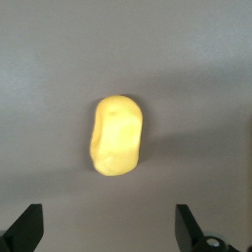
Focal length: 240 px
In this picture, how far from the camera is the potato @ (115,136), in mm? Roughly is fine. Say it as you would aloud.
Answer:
Two hundred sixty-five millimetres.
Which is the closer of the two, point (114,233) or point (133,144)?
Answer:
Point (133,144).
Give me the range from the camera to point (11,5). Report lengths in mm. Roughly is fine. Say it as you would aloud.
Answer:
Two hundred seventy-six millimetres.
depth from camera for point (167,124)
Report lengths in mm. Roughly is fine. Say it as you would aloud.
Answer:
Three hundred five millimetres.
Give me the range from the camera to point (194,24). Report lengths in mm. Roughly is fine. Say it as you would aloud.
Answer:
Two hundred eighty-four millimetres.
